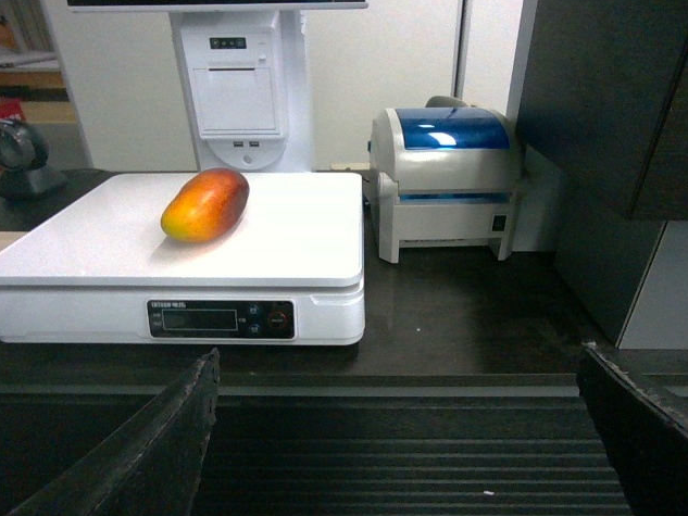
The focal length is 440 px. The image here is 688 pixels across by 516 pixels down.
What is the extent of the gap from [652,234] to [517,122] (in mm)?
229

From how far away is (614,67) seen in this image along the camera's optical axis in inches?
12.48

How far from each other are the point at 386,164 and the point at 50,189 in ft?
2.13

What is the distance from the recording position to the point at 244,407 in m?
0.41

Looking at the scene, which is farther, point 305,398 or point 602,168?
point 305,398

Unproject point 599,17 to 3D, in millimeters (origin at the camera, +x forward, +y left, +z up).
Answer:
(339, -196, 184)

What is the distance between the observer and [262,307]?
0.39 meters

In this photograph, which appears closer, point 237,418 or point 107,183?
point 237,418

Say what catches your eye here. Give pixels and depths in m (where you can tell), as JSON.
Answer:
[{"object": "mango", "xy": [207, 204], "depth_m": 0.413}, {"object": "scale", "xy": [300, 241]}, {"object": "grey-and-blue label printer", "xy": [445, 181], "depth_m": 0.514}]

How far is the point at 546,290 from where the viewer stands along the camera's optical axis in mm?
516

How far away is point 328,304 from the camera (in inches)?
15.32

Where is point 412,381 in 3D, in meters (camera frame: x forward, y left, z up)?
(0.403, -0.063, -0.115)

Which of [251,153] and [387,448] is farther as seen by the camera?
[251,153]

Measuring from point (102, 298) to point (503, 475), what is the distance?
425 mm

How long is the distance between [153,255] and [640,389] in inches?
16.04

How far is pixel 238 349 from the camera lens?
42.5 centimetres

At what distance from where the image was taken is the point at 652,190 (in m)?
0.29

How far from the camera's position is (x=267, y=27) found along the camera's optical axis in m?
0.57
